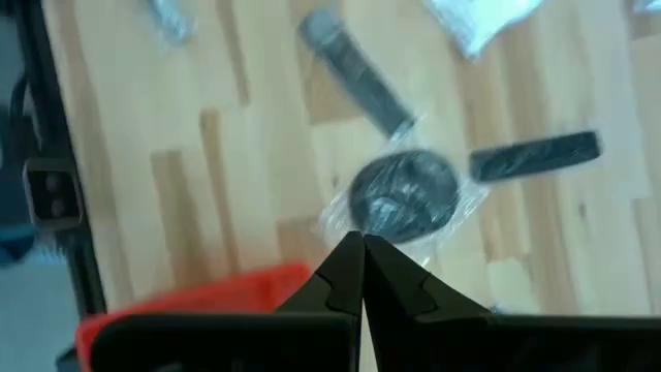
the slim black stick at (535, 155) observed depth: 30.3 cm.
line length the point at (187, 153) to the slim black stick at (535, 155): 30.4 cm.
the point at (187, 153) camera distance: 27.0 cm.
